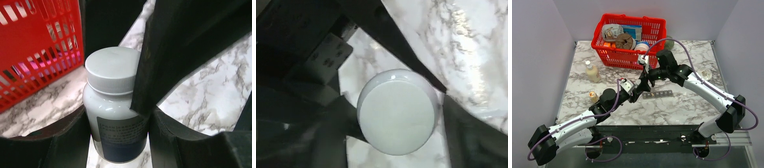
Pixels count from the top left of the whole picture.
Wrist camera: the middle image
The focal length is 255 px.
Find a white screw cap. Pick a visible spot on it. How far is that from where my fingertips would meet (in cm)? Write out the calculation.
Where the fingertips would meet: pixel (394, 100), depth ≈ 14.9 cm
White screw cap: pixel (397, 112), depth ≈ 12.9 cm
Ahead = object depth - fingertip depth = 12.9 - 14.9 = -2.0 cm
Right of the fingertips ≈ 0.2 cm
Down from the fingertips ≈ 0.3 cm
Total distance = sqrt(ahead^2 + right^2 + down^2) = sqrt((-2.0)^2 + 0.2^2 + 0.3^2) = 2.0 cm
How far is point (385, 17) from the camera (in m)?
0.15
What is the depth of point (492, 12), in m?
0.40
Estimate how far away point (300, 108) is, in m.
0.14
